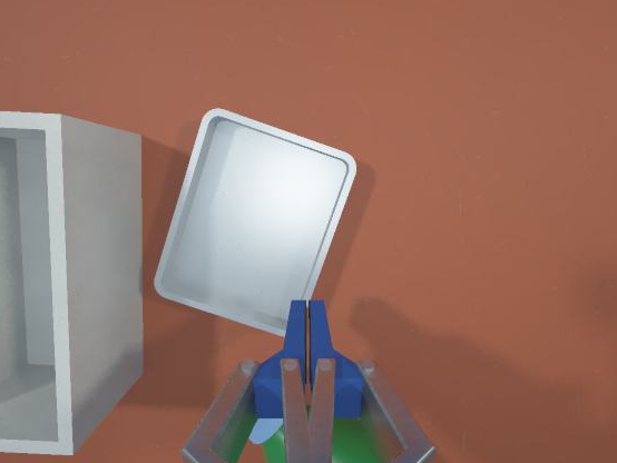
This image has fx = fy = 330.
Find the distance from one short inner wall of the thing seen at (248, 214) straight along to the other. About 10 cm
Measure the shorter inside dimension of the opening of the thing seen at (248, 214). About 8 cm
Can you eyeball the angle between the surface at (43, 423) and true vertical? About 0°
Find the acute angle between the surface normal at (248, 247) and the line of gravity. About 0°
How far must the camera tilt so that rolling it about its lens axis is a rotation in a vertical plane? About 81°
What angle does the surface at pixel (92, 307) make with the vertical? About 0°
